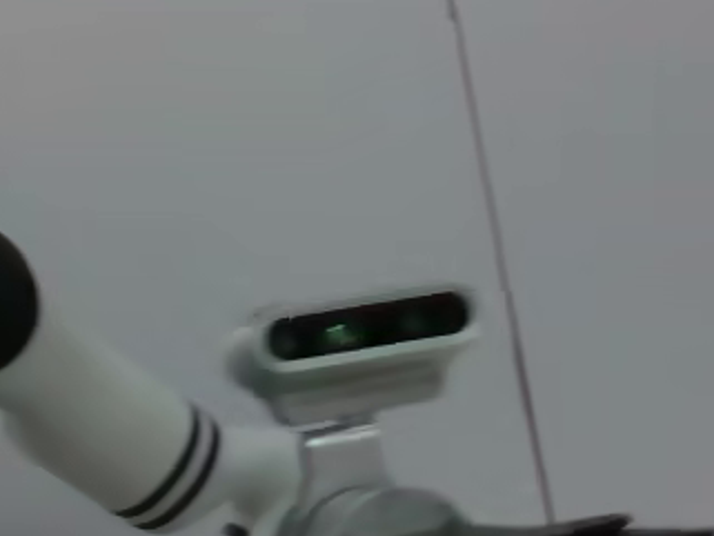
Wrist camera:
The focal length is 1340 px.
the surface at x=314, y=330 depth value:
590 mm.
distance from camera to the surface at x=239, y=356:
592 mm.
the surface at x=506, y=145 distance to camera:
886 mm.
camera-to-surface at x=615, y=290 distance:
885 mm.
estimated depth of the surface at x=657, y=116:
886 mm.
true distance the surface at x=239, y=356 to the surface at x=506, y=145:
351 mm.
